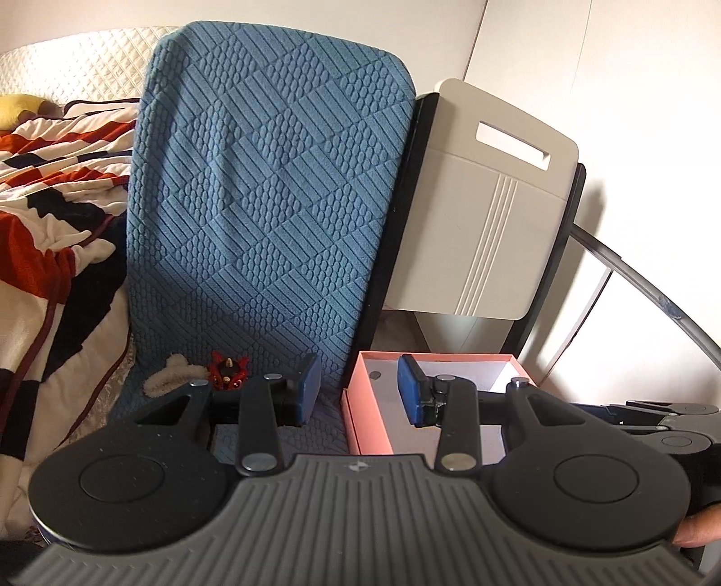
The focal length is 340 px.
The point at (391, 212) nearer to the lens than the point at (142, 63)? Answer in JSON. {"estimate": true}
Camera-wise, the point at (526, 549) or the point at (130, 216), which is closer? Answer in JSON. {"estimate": "point at (526, 549)"}
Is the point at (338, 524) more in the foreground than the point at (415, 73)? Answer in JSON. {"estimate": true}
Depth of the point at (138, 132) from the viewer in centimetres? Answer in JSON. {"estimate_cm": 32.9}
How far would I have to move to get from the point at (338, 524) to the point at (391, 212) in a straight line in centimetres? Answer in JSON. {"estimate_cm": 41.1}
